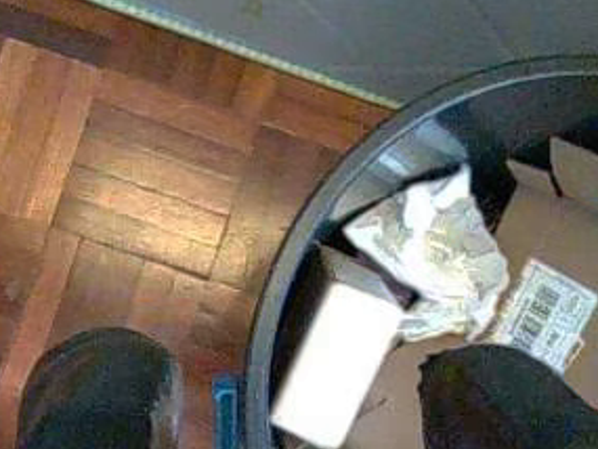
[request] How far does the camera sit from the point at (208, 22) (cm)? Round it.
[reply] Around 59 centimetres.
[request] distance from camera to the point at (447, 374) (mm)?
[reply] Around 98 millimetres.
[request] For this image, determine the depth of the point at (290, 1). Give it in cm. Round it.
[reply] Around 51 centimetres.
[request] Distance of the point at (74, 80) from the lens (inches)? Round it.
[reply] Around 24 inches.
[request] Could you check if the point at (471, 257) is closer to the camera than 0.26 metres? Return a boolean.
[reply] False
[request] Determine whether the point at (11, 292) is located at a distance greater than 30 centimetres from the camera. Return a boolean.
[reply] True
